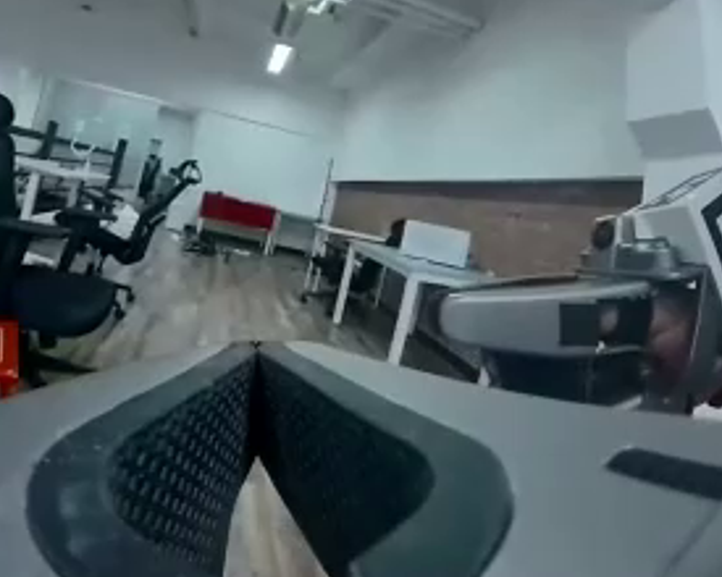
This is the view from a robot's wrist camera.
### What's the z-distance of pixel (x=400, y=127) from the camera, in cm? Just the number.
431.5

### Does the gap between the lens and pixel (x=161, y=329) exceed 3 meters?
No.

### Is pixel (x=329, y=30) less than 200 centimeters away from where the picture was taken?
No.

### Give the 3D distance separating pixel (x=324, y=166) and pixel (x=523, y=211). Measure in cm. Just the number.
411.1

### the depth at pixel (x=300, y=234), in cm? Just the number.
641.1

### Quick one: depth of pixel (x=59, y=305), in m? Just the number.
1.084

